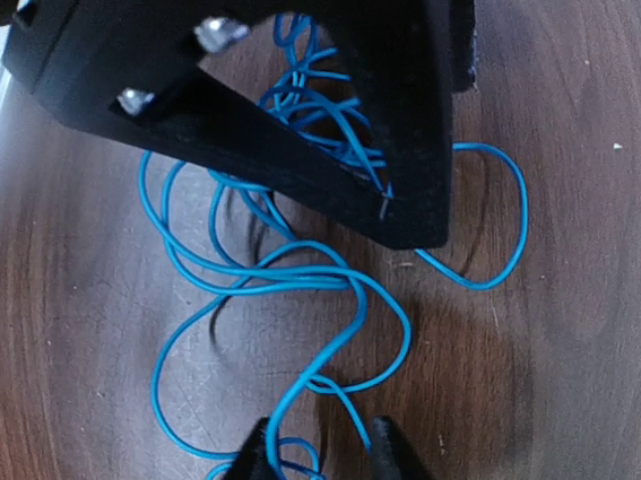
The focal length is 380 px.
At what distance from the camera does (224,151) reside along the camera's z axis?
0.06 metres

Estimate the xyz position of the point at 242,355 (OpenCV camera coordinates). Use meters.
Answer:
(-0.025, 0.038, 0.120)

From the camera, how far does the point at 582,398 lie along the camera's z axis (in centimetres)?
10.7

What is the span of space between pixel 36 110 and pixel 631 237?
265 millimetres

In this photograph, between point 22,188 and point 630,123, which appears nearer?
point 630,123

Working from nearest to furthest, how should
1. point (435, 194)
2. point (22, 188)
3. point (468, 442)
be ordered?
point (435, 194) → point (468, 442) → point (22, 188)

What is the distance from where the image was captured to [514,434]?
0.354 feet

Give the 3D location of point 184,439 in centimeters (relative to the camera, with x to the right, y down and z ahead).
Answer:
(-4.8, 7.1, 11.7)

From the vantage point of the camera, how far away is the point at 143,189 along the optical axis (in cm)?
12.9

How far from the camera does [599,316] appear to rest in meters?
0.11

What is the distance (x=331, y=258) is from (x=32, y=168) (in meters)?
0.14

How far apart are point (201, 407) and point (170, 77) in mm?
110

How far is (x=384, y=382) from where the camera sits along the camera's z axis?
0.377 ft

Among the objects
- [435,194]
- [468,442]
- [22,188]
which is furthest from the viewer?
[22,188]

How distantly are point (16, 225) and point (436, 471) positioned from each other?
0.20 m

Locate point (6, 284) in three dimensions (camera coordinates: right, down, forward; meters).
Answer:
(-0.142, 0.021, 0.132)

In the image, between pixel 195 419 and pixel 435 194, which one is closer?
pixel 435 194

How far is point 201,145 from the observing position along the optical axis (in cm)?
6.0

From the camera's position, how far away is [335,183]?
0.235 ft

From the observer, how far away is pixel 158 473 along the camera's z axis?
116mm

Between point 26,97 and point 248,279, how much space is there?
15.3 cm

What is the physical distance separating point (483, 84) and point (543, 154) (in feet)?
0.11
